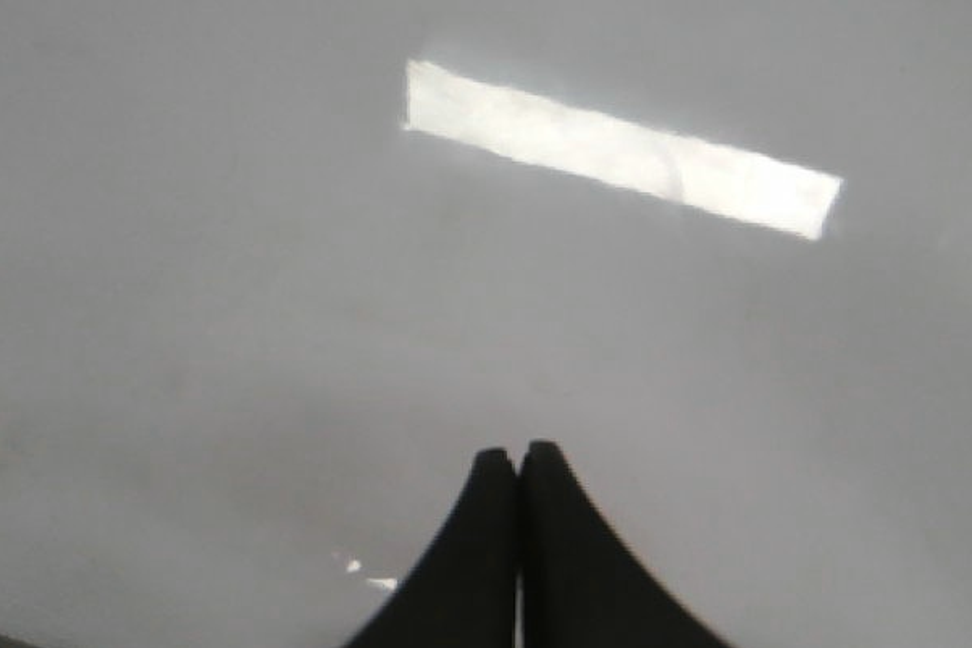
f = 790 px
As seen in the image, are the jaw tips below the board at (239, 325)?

yes

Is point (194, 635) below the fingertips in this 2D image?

yes

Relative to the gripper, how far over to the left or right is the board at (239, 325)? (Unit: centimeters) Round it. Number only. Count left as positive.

7

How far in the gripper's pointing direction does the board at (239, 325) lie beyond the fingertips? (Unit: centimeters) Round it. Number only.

9

